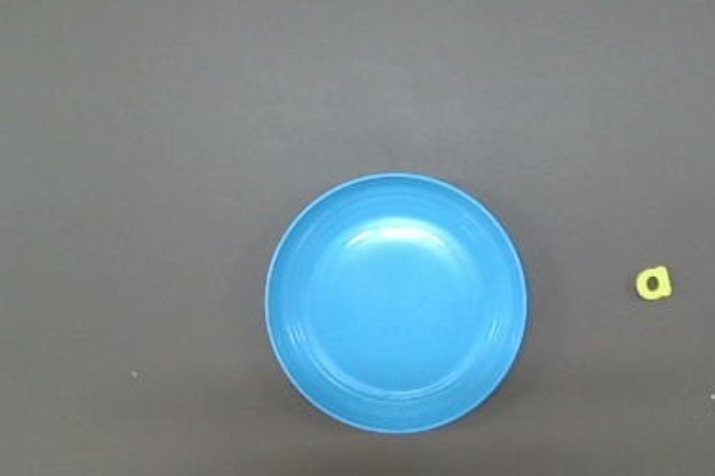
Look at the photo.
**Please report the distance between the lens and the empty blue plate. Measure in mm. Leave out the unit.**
569

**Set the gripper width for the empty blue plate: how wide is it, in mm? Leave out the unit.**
199

